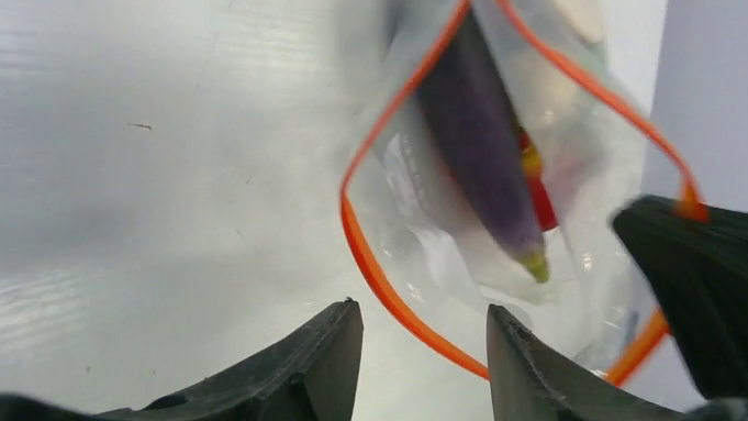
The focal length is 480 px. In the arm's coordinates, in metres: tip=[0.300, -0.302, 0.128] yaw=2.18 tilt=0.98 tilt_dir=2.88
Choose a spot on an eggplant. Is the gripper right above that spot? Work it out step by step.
Eggplant: pixel (464, 102)
Where the gripper would land: (230, 237)
Gap right in the image ≈ 0.123 m
Gap up in the image ≈ 0.061 m
Image right, in the arm's axes = (cos(yaw), sin(yaw)) = (cos(2.18), sin(2.18)) = (-0.572, 0.820)
Image up, in the arm's axes = (-sin(yaw), cos(yaw)) = (-0.820, -0.572)
Move = gap right × image right + gap up × image up = 0.123 × (-0.572, 0.820) + 0.061 × (-0.820, -0.572) = (-0.120, 0.066) m
New position = tip + move = (0.300, -0.302) + (-0.120, 0.066) = (0.180, -0.236) m
Distance to move = √((-0.120)² + 0.066²) = 0.137 m
Lined up (within 0.02 m)? 0.137 ≥ 0.02, so no
